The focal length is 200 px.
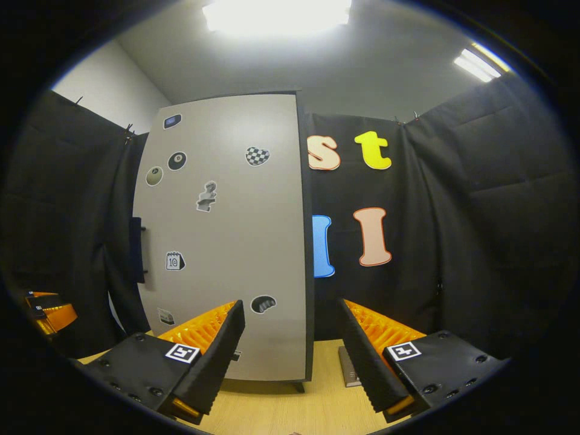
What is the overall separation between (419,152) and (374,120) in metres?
0.383

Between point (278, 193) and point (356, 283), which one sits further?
point (356, 283)

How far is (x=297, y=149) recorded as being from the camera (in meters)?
0.368

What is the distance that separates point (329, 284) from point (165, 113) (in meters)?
0.956

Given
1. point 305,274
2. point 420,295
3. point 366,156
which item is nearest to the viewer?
point 305,274

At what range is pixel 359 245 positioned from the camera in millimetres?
838

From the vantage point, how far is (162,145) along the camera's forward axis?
350 millimetres

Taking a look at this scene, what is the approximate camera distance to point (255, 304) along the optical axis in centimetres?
33.2

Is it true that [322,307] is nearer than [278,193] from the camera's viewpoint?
No

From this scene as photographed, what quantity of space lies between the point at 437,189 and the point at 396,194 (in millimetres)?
227

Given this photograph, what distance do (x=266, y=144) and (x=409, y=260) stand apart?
2.710 feet

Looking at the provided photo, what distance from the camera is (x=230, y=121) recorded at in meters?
0.368

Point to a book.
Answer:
(348, 365)

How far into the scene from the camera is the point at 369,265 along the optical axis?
31.96 inches

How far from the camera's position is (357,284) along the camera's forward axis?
80.0 cm

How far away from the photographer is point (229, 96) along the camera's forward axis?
1.247 feet

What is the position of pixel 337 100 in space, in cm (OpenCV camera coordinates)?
(33.5, -93.6, 107.9)

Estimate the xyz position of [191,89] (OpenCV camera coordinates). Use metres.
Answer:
(-1.187, -1.783, 1.586)
